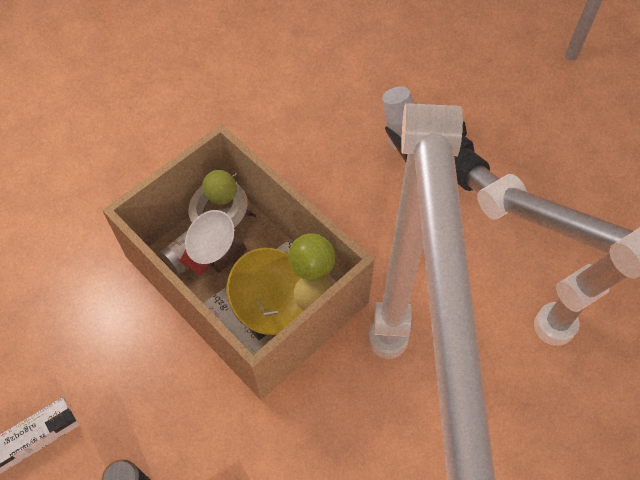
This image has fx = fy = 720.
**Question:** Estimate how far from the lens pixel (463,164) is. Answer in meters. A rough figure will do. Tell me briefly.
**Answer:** Depth: 1.2 m.

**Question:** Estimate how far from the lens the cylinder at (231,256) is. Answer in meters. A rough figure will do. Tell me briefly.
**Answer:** Depth: 1.3 m.

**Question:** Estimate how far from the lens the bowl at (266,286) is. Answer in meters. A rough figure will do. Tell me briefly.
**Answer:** Depth: 1.3 m.

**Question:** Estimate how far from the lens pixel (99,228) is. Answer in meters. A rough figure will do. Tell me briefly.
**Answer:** Depth: 1.4 m.

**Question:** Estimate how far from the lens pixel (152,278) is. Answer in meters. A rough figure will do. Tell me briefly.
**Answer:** Depth: 1.3 m.

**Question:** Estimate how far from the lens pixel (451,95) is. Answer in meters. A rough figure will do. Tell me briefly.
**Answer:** Depth: 1.5 m.

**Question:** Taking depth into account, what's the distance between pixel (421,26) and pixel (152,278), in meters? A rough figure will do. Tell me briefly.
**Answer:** 0.8 m or so.

